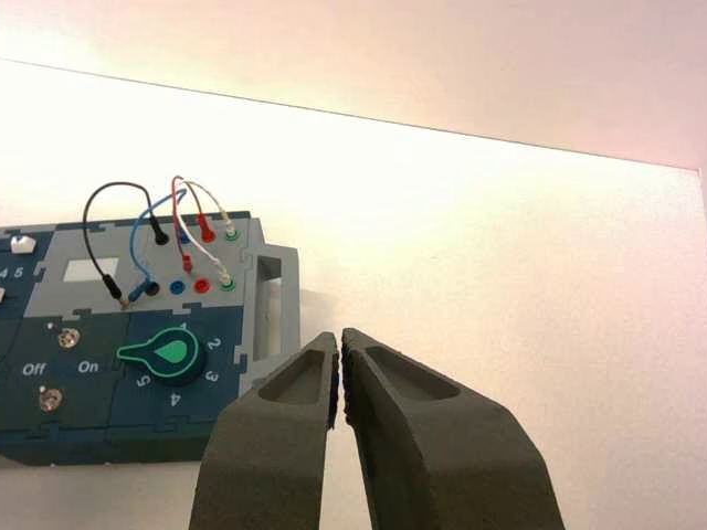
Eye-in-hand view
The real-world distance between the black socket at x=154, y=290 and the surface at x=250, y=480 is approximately 37.1 cm.
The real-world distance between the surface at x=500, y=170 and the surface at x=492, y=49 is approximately 14.5 cm.
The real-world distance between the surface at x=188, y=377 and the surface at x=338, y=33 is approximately 45.7 cm.
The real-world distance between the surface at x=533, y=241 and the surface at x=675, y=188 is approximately 20.2 cm.
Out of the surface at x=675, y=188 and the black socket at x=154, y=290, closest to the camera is the black socket at x=154, y=290.
